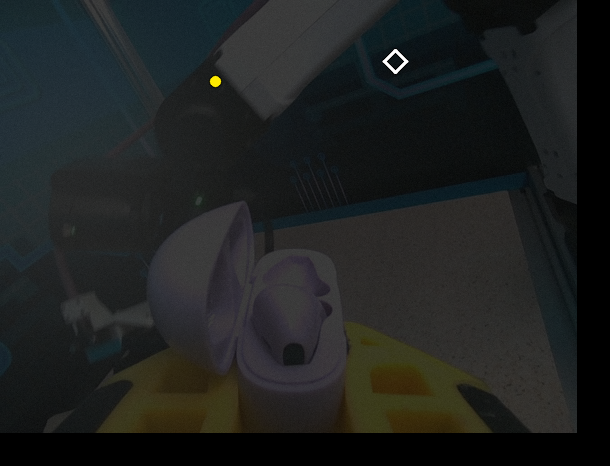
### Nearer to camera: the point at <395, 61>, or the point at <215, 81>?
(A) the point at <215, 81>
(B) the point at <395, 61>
(A) the point at <215, 81>

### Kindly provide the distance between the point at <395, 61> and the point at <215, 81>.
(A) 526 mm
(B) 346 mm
(A) 526 mm

